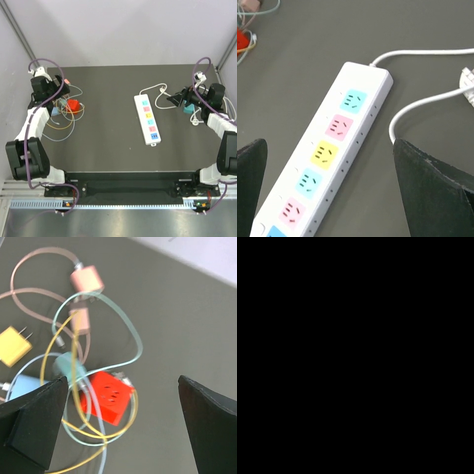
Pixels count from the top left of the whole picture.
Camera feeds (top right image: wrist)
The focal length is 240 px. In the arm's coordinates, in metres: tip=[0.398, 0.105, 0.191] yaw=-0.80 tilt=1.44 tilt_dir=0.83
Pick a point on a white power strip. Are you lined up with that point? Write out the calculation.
White power strip: pixel (324, 159)
Going straight down, the gripper lands at: (393, 200)
Error right in the image ≈ -0.079 m
Error up in the image ≈ 0.053 m
Image right, in the arm's axes = (cos(yaw), sin(yaw)) = (cos(-0.80), sin(-0.80)) = (0.697, -0.717)
Image up, in the arm's axes = (-sin(yaw), cos(yaw)) = (0.717, 0.697)
Move = error right × image right + error up × image up = -0.079 × (0.697, -0.717) + 0.053 × (0.717, 0.697) = (-0.017, 0.094) m
Goal = tip + move = (0.398, 0.105) + (-0.017, 0.094) = (0.381, 0.199) m
Length of the move = √((-0.017)² + 0.094²) = 0.096 m
Lined up (within 0.02 m)? 0.096 ≥ 0.02, so no
